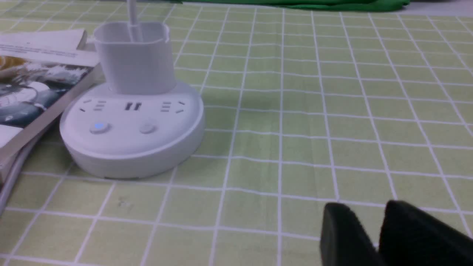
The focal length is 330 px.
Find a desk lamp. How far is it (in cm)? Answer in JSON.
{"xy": [129, 140], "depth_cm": 28.7}
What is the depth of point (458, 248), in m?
0.088
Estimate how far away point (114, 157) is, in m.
0.277
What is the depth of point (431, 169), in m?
0.316
